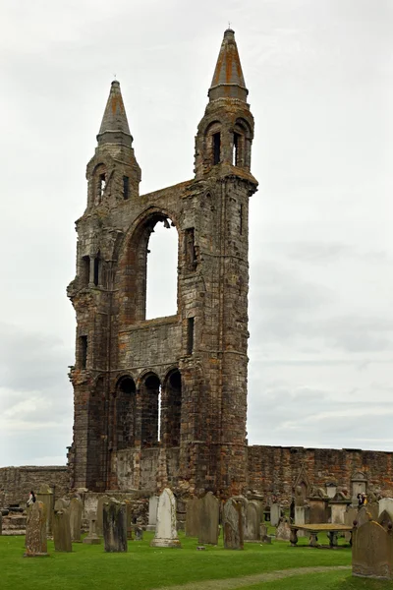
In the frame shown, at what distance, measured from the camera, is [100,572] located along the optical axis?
15219 mm

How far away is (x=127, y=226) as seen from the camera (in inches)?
1438

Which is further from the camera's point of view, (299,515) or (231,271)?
(231,271)

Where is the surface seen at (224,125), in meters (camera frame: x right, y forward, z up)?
(1.00, 33.50, 6.03)

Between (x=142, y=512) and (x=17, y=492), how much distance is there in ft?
31.5

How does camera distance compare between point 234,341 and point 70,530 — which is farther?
point 234,341

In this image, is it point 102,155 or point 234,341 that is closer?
point 234,341

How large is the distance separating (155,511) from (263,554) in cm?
839

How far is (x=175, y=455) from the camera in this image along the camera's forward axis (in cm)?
3256

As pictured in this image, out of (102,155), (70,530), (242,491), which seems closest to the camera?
(70,530)

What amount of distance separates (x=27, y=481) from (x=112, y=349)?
263 inches

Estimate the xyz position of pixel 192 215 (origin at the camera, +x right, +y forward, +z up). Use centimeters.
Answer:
(-15, 3241, 272)

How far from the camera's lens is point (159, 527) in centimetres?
1945

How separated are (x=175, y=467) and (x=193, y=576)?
56.3ft

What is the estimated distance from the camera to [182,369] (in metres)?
31.8

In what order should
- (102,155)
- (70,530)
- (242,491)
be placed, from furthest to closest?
(102,155) > (242,491) > (70,530)

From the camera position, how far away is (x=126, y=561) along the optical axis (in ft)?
53.8

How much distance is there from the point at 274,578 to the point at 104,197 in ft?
81.5

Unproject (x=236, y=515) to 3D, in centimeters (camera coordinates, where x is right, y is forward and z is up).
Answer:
(82, 1933, -453)

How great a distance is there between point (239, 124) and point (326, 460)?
41.7 ft

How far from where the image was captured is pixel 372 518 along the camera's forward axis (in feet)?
65.2

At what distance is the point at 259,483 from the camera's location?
32.8 metres

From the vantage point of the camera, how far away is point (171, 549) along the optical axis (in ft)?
62.0
